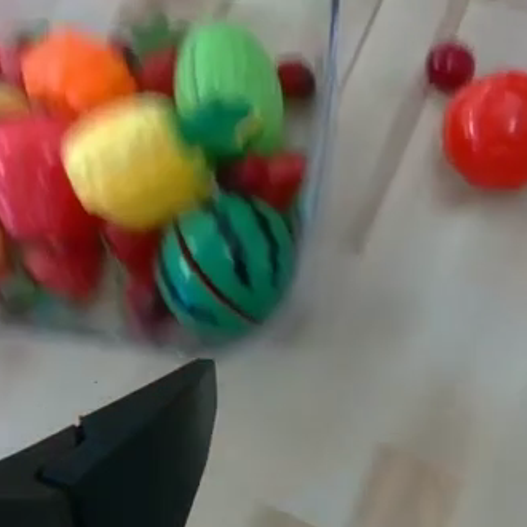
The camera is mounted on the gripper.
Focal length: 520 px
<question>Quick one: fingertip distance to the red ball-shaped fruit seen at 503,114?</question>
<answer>0.162 m</answer>
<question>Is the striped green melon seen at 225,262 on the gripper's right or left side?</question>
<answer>left</answer>
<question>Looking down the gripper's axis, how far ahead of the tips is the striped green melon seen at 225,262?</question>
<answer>0.097 m</answer>
